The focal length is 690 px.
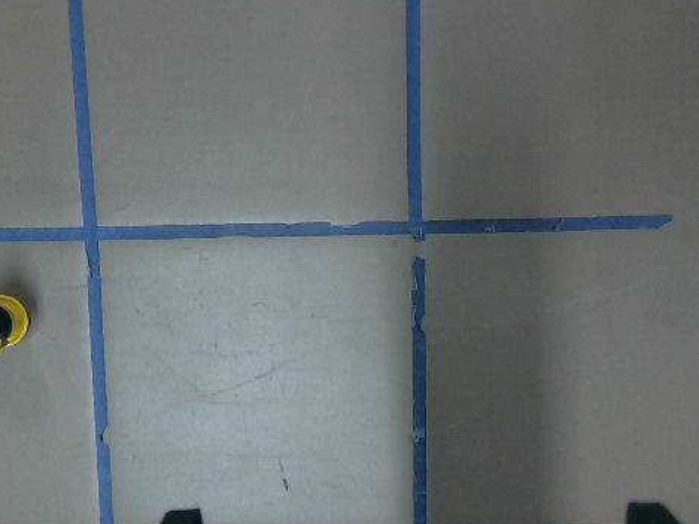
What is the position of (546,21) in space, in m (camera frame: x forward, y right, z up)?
(0.490, 0.139, 0.170)

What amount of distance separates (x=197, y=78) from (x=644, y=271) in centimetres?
35.4

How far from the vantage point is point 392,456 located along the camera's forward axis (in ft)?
1.711

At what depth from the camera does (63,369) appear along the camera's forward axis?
1.708 ft

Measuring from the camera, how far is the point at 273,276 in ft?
1.675

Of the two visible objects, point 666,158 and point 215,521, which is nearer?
point 666,158

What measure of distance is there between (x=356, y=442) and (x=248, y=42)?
305mm

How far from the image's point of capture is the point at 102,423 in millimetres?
524

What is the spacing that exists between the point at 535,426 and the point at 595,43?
0.282m

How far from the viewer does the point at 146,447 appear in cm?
52.5

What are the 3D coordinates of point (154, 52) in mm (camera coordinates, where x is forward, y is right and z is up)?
(497, -139, 150)

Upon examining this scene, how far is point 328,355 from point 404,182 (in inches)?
5.50

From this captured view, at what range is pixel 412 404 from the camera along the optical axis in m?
0.517

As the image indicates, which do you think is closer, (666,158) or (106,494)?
(666,158)

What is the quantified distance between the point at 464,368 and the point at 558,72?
0.225 metres

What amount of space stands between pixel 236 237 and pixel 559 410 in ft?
0.897

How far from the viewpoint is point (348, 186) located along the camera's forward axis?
503mm

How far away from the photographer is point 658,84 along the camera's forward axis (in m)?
0.492

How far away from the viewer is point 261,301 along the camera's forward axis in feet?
1.682

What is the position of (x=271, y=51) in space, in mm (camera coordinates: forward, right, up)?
(495, -55, 150)
